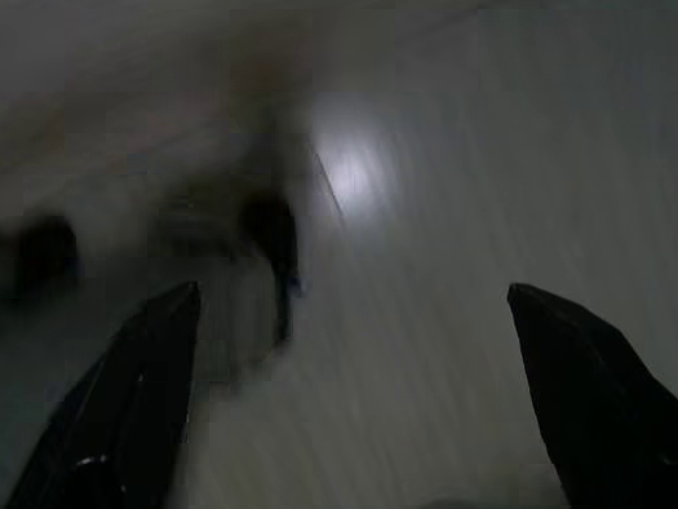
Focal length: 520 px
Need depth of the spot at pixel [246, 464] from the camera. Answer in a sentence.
The camera is separated from the spot at pixel [246, 464] by 69.0cm.
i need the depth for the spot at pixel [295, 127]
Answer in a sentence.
The distance between the lens and the spot at pixel [295, 127] is 59.9cm.
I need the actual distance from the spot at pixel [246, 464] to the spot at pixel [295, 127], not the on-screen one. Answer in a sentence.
Taking depth into account, the spot at pixel [246, 464] and the spot at pixel [295, 127] are 43.7cm apart.
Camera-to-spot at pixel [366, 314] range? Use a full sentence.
The camera's distance to the spot at pixel [366, 314] comes out to 65.2cm.
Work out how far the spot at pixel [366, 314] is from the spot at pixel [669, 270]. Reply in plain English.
Straight-line distance, the spot at pixel [366, 314] to the spot at pixel [669, 270]: 35.2cm.
